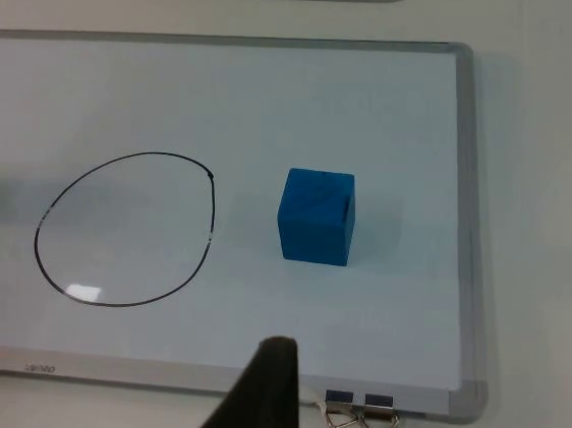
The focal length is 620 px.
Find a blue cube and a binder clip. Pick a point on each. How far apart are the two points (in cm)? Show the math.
Blue cube: at (318, 216), depth ~ 43.1 cm
Binder clip: at (355, 410), depth ~ 39.7 cm
Difference in the image plane ~ 12.6 cm
Depth difference = 43.1 - 39.7 = 3.4 cm
Straight-line distance = sqrt(difference in the image plane**2 + depth difference**2) = sqrt(12.6**2 + 3.4**2) = 13.1 cm
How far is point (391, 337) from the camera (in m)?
0.427
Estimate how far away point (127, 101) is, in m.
0.606
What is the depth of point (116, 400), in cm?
41.3
